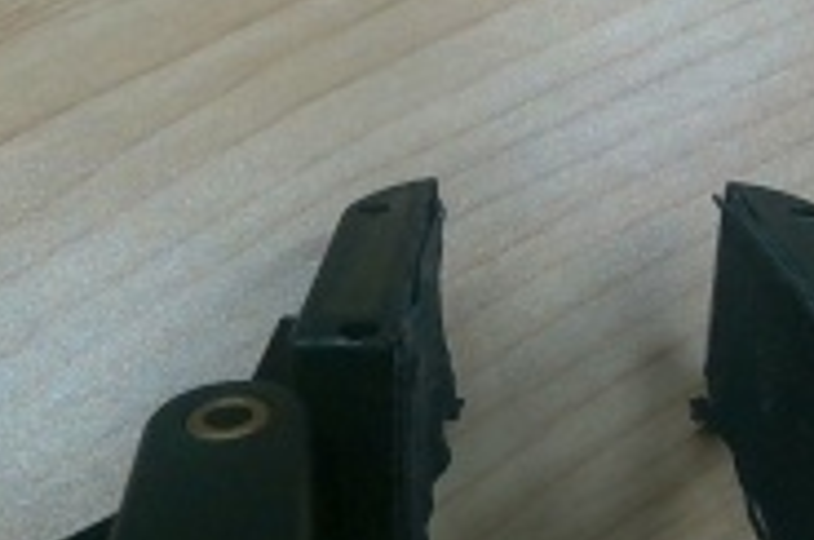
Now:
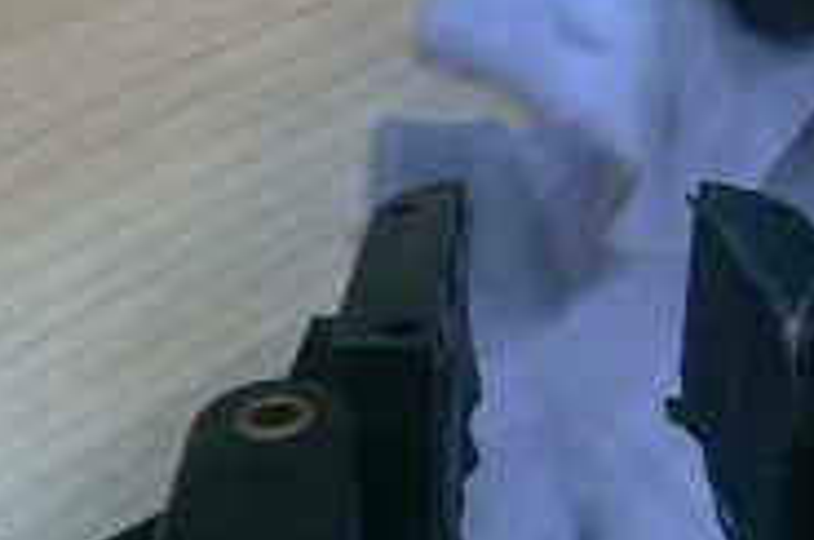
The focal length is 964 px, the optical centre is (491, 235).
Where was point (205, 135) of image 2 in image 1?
out of view
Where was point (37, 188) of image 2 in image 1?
out of view
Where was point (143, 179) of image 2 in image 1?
out of view
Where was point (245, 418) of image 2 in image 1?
on the gripper
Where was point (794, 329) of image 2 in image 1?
on the gripper
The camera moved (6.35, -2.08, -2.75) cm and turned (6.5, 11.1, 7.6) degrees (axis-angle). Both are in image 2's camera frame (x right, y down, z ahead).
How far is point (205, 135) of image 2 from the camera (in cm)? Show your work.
Same point in image 1: out of view, so can't triangulate
Estimated depth ≈ 18.3 cm
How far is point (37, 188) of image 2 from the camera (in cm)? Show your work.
Same point in image 1: out of view, so can't triangulate
Estimated depth ≈ 17.1 cm
